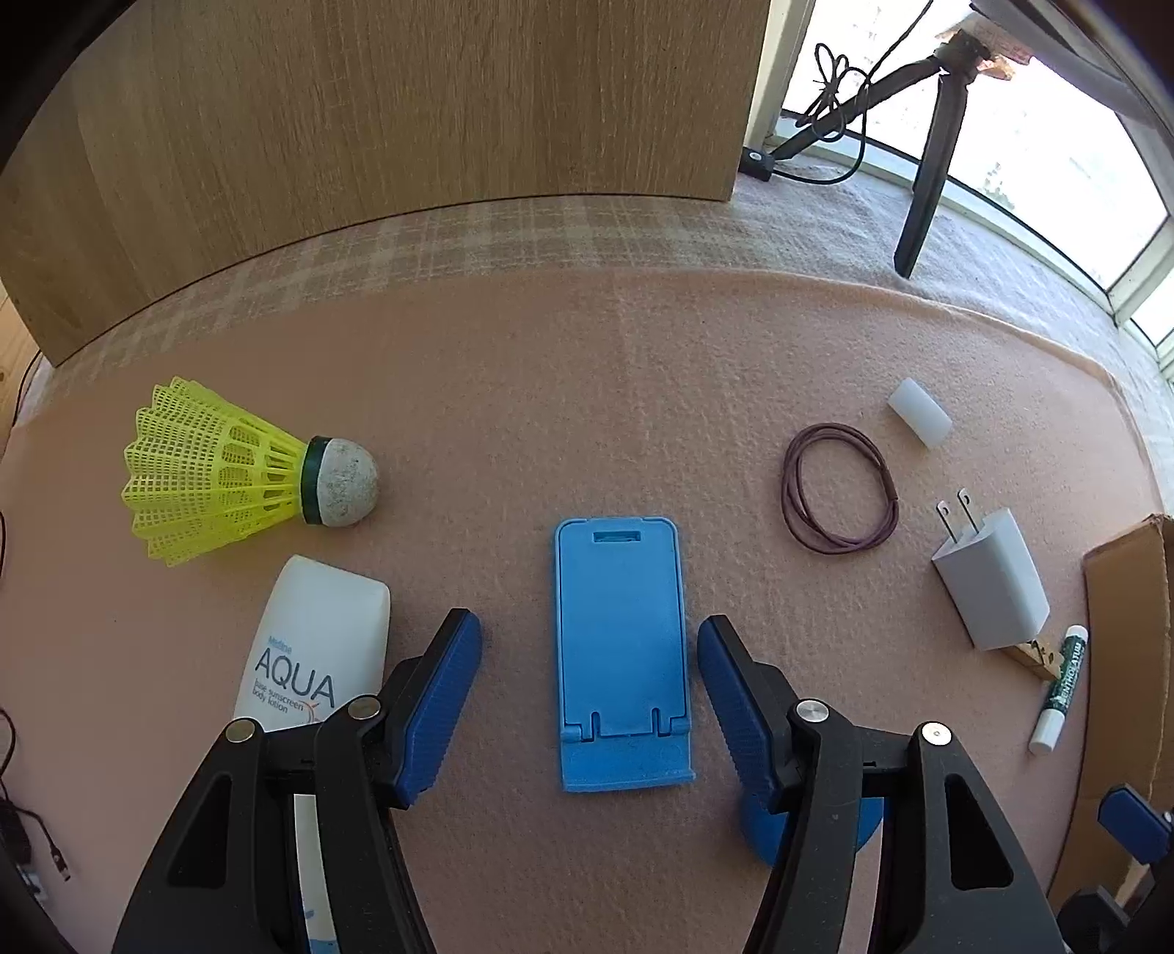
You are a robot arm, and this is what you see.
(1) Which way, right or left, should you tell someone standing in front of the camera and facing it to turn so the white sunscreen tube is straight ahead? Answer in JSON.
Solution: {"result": "right"}
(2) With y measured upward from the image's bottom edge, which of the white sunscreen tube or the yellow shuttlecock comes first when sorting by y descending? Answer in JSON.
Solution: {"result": "the yellow shuttlecock"}
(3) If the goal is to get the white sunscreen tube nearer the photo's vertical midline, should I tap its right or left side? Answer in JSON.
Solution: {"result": "left"}
